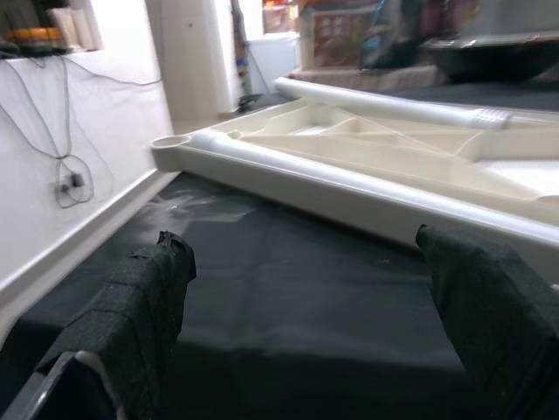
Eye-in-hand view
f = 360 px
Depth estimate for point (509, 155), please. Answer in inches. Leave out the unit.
15.5

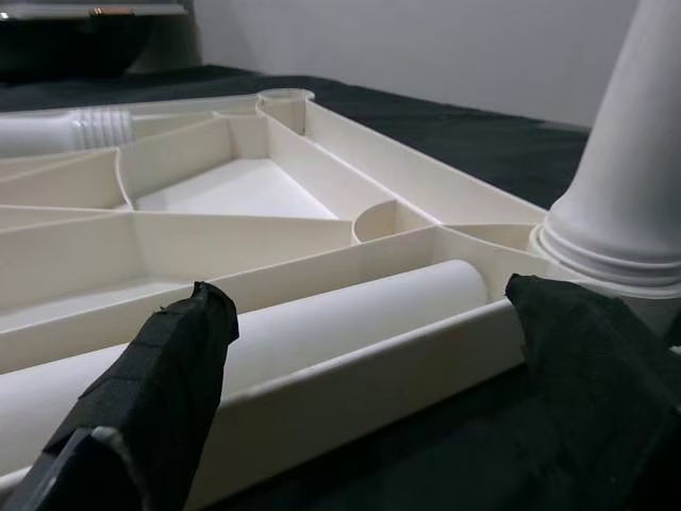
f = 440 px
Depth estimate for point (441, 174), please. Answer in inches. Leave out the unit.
9.6

